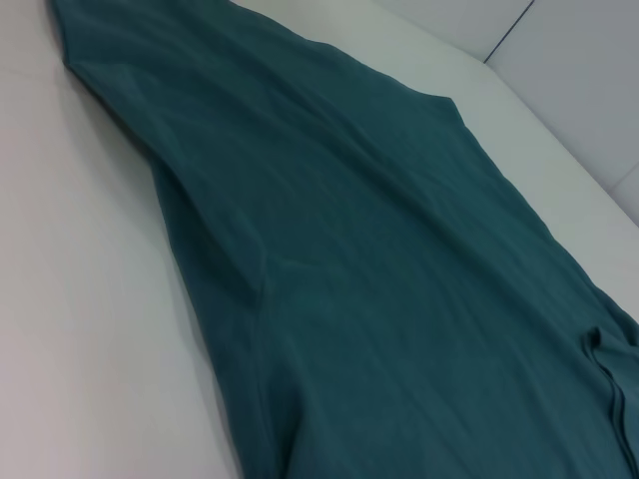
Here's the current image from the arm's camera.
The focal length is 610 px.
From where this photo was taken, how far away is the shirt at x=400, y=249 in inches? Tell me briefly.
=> Somewhere near 17 inches.
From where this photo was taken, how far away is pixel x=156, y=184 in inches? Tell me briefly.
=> Somewhere near 13 inches.
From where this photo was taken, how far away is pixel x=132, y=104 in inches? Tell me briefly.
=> Somewhere near 14 inches.
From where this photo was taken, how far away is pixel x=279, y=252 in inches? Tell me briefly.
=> Somewhere near 14 inches.
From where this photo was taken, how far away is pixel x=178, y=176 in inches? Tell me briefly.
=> Somewhere near 12 inches.
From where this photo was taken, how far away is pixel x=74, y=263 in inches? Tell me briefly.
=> Somewhere near 11 inches.
